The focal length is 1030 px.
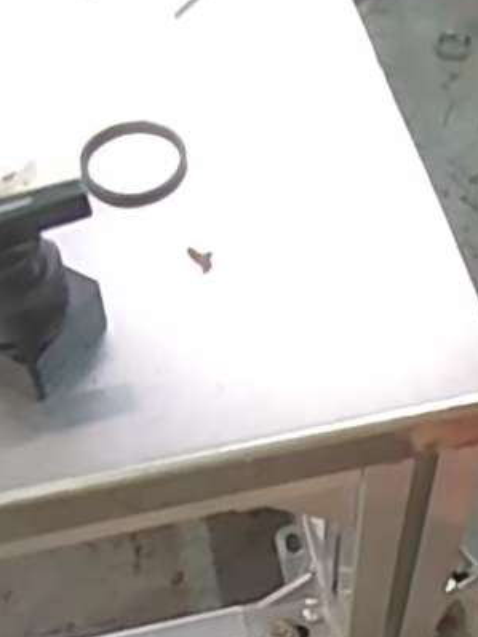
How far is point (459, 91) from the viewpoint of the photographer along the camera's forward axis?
2.861ft

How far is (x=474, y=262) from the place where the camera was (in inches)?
29.93

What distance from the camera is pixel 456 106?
861 mm

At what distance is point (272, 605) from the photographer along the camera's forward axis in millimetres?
453

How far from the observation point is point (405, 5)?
0.95 metres
